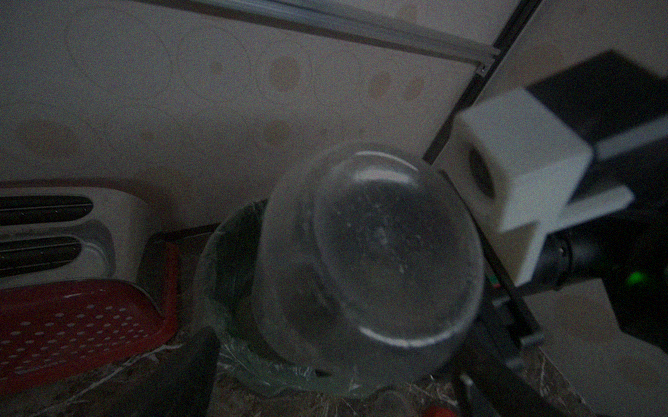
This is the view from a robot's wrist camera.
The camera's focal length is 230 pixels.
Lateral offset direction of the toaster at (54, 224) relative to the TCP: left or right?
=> Left
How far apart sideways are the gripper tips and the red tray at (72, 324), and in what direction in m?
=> Left: 0.292 m
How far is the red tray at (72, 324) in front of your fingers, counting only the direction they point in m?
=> 0.117 m
